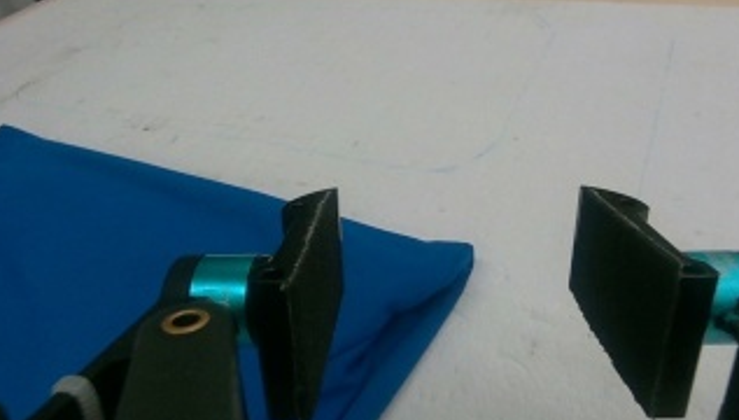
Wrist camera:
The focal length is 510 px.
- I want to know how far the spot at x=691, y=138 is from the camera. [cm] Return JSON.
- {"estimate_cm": 22.9}
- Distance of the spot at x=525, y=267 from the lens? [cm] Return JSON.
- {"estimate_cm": 19.8}
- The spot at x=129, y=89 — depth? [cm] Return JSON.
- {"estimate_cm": 40.0}
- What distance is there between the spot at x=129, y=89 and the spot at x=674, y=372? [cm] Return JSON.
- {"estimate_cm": 41.3}
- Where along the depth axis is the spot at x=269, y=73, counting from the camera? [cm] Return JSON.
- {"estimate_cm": 37.0}
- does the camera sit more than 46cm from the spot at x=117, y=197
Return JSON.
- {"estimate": false}
